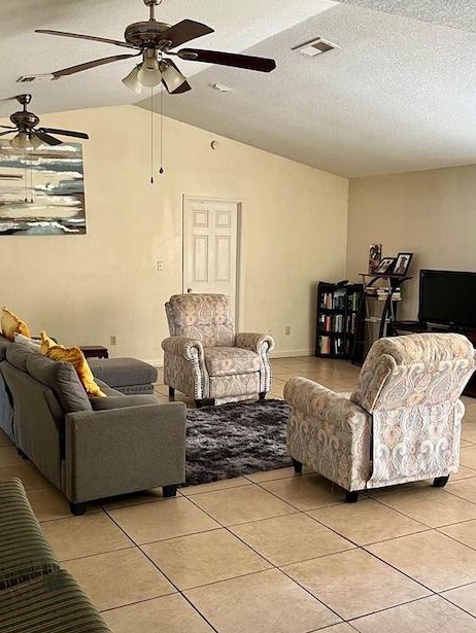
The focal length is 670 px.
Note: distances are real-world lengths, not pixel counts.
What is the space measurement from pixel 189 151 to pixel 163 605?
6.40 meters

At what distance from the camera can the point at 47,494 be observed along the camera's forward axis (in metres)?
4.13

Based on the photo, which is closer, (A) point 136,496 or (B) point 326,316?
(A) point 136,496

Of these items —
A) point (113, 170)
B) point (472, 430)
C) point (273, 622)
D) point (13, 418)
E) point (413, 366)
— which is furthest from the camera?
point (113, 170)

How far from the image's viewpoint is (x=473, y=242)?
7622mm

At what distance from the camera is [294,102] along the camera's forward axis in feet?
21.6

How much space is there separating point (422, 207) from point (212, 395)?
3812mm

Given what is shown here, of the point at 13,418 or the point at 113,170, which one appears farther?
the point at 113,170

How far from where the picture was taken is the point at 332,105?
6.44 m

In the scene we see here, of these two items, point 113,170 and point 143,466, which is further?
point 113,170

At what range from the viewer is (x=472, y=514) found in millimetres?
3995

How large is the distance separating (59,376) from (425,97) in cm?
394

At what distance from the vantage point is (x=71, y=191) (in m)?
7.64

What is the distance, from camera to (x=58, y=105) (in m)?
6.75

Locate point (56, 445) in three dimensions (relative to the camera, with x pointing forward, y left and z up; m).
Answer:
(3.88, 1.07, -0.76)

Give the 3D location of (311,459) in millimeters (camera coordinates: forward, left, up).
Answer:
(4337, -477, -929)

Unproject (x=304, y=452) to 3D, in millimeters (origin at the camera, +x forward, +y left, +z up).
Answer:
(4410, -437, -897)

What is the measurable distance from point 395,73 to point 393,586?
3921 mm

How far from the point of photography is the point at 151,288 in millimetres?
8279

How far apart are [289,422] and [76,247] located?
415 cm

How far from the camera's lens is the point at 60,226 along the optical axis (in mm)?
7591

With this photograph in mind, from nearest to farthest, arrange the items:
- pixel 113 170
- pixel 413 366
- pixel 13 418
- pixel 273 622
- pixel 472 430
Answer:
pixel 273 622 < pixel 413 366 < pixel 13 418 < pixel 472 430 < pixel 113 170

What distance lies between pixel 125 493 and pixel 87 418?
0.56 m
